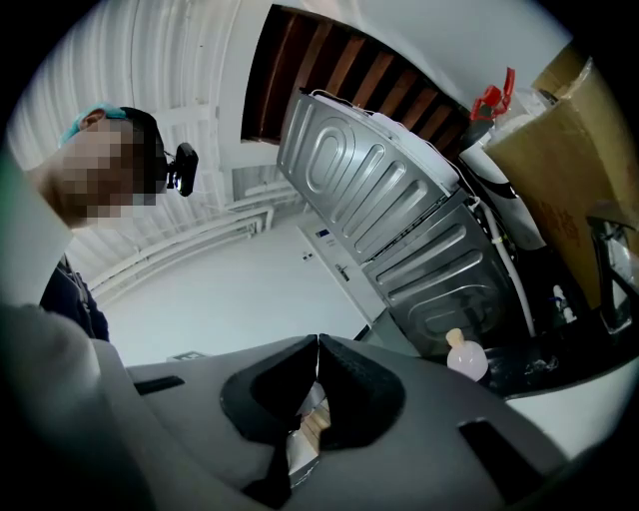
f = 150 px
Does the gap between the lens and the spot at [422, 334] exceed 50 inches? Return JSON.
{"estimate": false}
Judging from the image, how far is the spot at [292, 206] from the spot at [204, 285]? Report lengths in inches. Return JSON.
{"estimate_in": 76.9}
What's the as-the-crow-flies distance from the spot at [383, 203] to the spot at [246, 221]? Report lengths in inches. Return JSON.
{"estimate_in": 75.3}
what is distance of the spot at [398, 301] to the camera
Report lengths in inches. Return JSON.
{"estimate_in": 24.0}
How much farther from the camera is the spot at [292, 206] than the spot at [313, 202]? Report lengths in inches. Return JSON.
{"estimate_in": 76.4}
